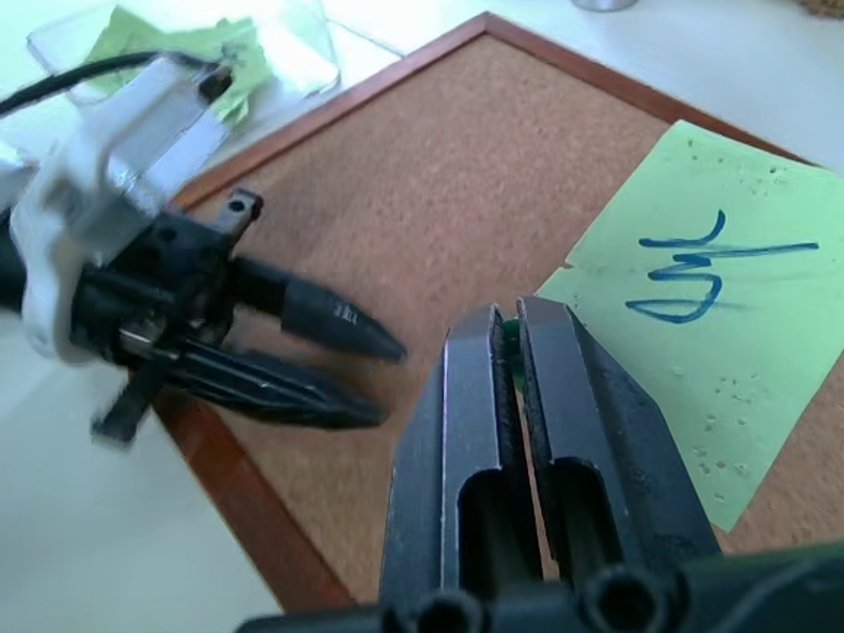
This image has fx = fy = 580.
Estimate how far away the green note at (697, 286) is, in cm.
24.4
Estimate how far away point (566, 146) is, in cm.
31.2
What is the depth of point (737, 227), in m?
0.273
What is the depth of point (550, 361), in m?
0.075
